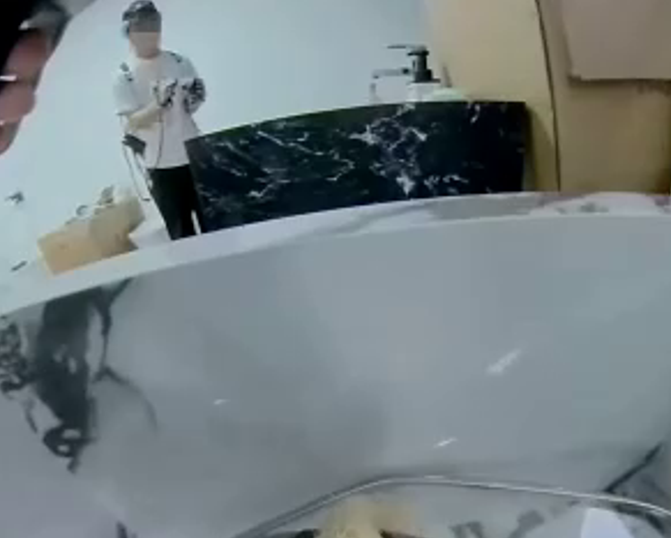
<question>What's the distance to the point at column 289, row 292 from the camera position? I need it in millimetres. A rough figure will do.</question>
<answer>Somewhere near 96 mm.</answer>
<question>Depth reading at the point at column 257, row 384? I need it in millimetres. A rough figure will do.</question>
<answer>108 mm.</answer>
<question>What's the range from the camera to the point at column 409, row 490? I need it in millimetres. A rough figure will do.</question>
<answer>That's 136 mm.</answer>
